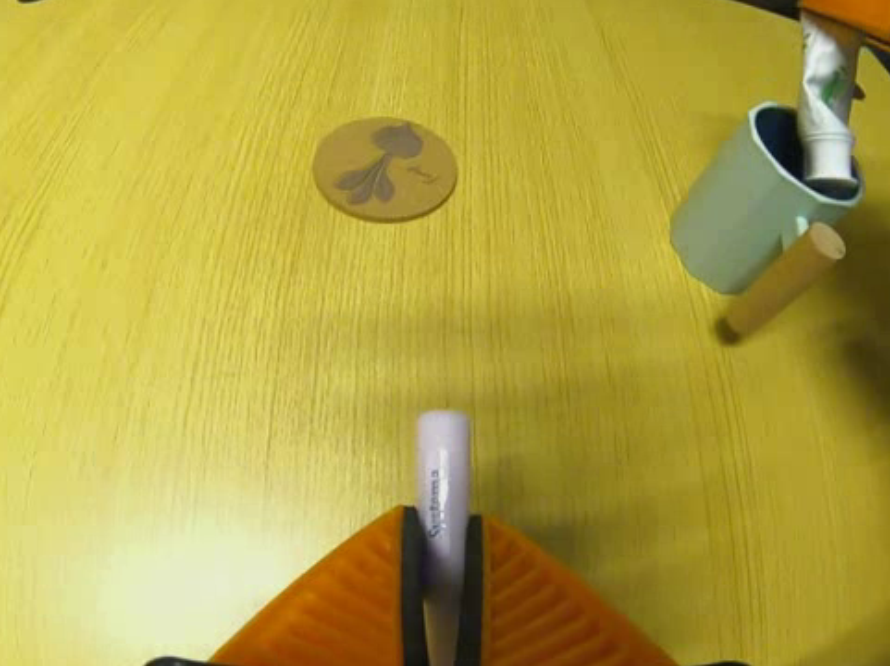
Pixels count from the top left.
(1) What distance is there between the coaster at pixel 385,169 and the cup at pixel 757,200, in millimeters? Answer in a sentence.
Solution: Taking depth into account, the coaster at pixel 385,169 and the cup at pixel 757,200 are 211 millimeters apart.
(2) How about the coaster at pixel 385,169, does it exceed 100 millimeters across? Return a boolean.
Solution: False
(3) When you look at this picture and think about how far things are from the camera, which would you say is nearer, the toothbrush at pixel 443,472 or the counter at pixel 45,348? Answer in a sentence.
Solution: Of the toothbrush at pixel 443,472 and the counter at pixel 45,348, nearest the camera position is the toothbrush.
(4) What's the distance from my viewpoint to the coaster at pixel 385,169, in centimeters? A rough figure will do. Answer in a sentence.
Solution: The distance from the camera to the coaster at pixel 385,169 is 34 centimeters.
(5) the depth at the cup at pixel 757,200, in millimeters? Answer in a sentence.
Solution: Along the camera's viewing axis, the cup at pixel 757,200 is 283 millimeters out.
